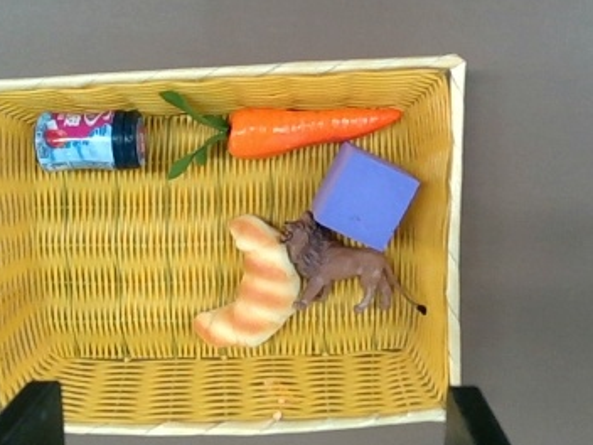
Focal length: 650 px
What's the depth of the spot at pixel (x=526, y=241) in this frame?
Depth: 22.4 inches.

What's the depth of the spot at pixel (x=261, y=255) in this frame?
Depth: 21.3 inches.

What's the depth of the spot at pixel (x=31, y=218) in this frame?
Depth: 22.3 inches.

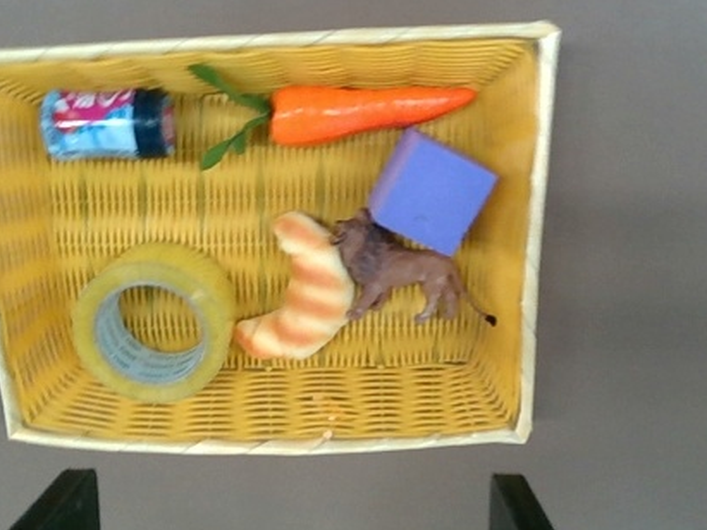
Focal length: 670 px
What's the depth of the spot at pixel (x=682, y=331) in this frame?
Depth: 20.9 inches.

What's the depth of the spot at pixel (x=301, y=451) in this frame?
Depth: 19.2 inches.

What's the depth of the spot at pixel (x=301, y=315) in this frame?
Depth: 19.3 inches.

